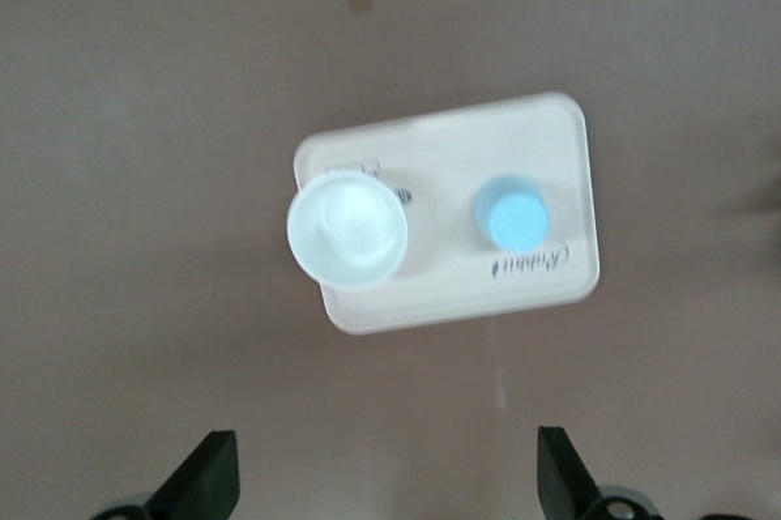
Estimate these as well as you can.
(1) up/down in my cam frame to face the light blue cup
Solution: Up
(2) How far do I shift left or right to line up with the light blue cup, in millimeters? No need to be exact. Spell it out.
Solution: Right by eighty-nine millimetres
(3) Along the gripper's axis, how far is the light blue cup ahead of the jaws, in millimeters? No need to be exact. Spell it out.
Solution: Two hundred ninety-eight millimetres
